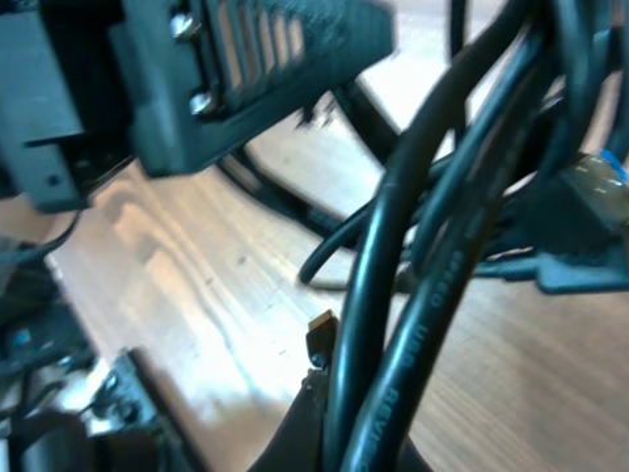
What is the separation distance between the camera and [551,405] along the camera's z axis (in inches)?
10.38

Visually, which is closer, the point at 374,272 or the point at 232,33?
the point at 374,272

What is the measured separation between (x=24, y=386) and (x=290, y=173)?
8.725 ft

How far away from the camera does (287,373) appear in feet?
1.319

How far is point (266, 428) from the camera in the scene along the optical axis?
402mm

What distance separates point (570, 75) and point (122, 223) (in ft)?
2.204

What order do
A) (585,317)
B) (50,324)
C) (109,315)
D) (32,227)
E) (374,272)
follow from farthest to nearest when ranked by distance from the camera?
(50,324), (32,227), (109,315), (585,317), (374,272)

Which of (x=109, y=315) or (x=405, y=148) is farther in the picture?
(x=109, y=315)

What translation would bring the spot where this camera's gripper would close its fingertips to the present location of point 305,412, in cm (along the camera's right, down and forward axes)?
(-0.8, -0.5, -2.2)

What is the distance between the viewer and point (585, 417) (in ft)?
0.824

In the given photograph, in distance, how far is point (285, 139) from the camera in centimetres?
47.9

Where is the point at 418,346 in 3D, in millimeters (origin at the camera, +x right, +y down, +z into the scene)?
(16, 16, 62)

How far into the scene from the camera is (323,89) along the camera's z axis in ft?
0.438

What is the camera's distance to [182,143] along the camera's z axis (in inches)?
4.97

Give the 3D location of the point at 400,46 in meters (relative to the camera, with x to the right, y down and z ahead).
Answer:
(0.085, -0.186, 0.410)

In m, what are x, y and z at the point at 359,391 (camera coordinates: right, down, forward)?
(0.007, 0.024, 0.066)

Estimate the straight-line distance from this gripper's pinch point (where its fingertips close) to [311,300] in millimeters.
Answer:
311

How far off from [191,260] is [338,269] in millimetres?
222

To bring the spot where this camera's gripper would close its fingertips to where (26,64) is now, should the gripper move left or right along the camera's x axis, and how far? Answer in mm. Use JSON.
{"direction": "left", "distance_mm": 70}

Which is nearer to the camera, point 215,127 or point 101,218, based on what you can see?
point 215,127

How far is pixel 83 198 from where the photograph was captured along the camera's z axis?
0.113 metres

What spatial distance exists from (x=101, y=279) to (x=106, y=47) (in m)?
0.613

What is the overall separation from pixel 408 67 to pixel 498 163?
14.32 inches

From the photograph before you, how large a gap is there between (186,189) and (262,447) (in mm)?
335

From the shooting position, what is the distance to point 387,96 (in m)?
0.405

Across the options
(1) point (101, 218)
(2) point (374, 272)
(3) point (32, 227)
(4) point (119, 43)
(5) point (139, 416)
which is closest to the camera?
(2) point (374, 272)

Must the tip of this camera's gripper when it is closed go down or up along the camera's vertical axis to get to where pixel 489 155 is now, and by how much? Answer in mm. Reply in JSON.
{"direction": "up", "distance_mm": 49}
